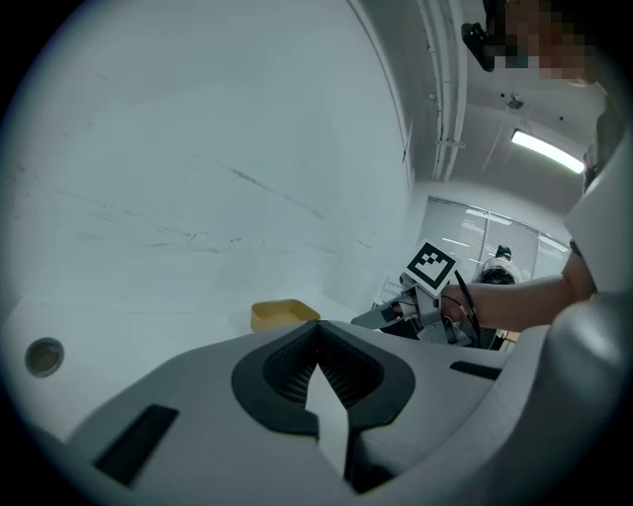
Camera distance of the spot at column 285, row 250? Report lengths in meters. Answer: 0.432 m
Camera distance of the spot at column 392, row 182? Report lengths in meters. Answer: 1.182 m
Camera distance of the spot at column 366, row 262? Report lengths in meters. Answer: 1.166 m
